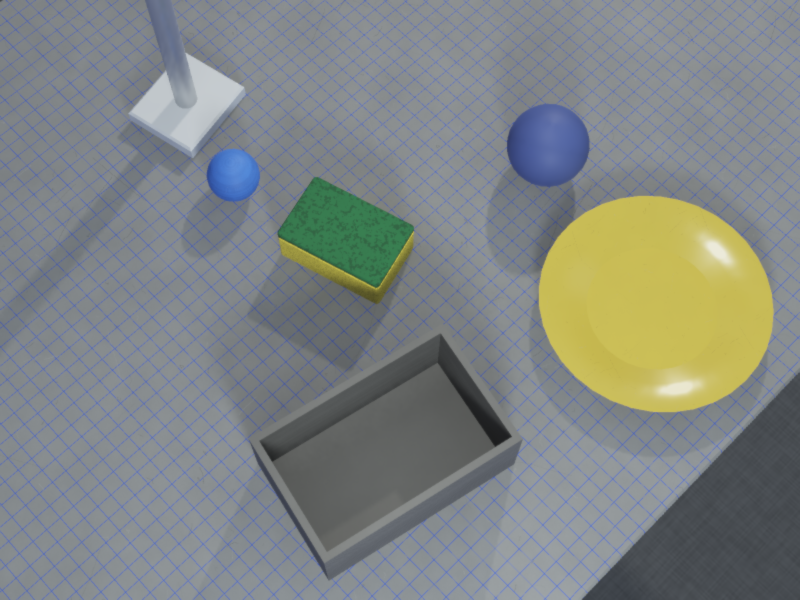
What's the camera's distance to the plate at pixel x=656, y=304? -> 99.1 cm
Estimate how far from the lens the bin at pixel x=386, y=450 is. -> 94.5 cm
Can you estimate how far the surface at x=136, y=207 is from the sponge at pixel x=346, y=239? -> 18.5 cm
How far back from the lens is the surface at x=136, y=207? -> 102.6 cm
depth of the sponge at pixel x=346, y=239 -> 97.3 cm
